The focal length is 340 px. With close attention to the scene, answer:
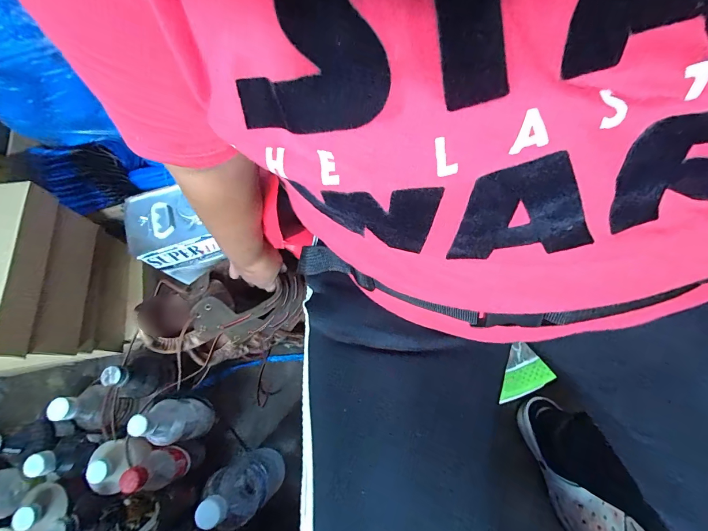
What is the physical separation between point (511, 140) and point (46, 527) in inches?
29.45

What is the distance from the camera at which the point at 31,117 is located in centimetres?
52.4

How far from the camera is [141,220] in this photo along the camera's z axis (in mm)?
549

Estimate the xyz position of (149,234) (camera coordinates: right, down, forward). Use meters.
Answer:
(-0.321, -0.048, 0.540)

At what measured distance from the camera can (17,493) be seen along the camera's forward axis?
51.8 cm

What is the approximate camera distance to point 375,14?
0.096 m

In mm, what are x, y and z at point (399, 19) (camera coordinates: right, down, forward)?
(12, -68, 95)

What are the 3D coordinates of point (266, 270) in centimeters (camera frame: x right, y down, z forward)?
(-13.2, 0.8, 51.6)

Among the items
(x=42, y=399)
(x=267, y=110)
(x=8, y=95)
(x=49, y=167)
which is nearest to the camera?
(x=267, y=110)

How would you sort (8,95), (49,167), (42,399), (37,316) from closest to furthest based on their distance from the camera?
(37,316) → (8,95) → (49,167) → (42,399)

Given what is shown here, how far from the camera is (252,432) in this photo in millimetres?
643

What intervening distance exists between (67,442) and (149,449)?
0.144 meters

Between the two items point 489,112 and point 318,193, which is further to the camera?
point 318,193

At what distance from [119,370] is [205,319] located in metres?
0.150

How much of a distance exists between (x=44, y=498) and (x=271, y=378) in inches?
14.14

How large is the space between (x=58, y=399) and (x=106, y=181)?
13.38 inches

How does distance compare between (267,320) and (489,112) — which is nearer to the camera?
(489,112)

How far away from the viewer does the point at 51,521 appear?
49.4 centimetres

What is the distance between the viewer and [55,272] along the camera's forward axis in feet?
1.460

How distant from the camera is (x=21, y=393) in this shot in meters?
0.689

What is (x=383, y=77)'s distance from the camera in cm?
10.5

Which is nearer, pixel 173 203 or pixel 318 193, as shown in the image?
pixel 318 193

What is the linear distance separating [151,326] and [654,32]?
0.546m
